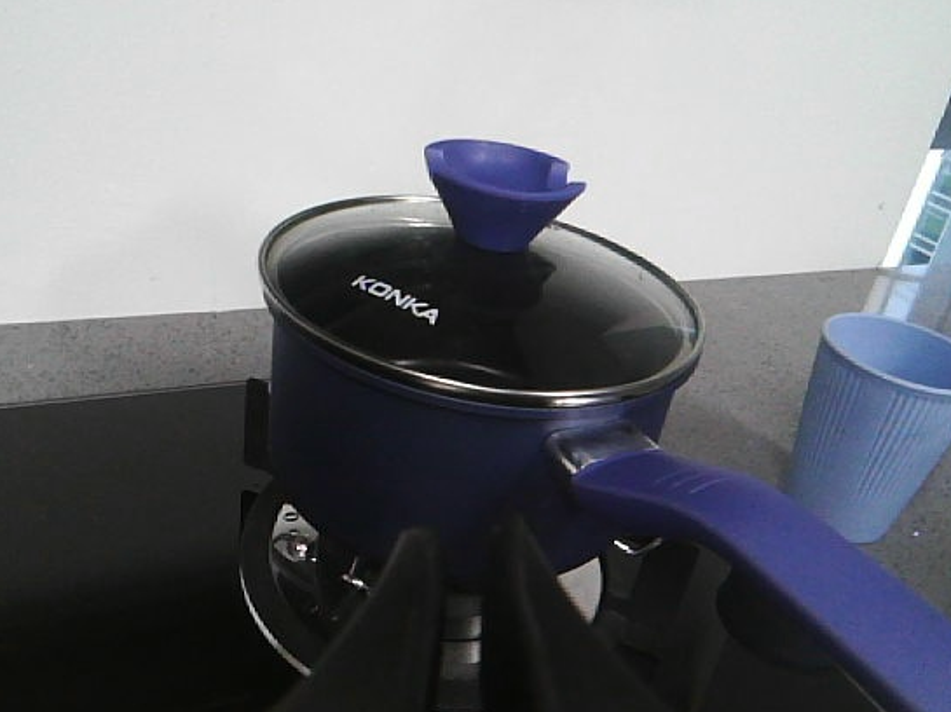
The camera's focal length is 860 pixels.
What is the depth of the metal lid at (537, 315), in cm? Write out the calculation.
Actual span: about 15.9 cm
Edges: (260, 260), (698, 348)
Span in the image = sqrt((698 - 260)^2 + (348 - 260)^2) = 447 px
Depth = focal length * actual span / span in the image = 860 * 15.9 / 447 = 30.6 cm
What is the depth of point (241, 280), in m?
0.573
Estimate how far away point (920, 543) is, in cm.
46.7
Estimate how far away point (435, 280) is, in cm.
29.3
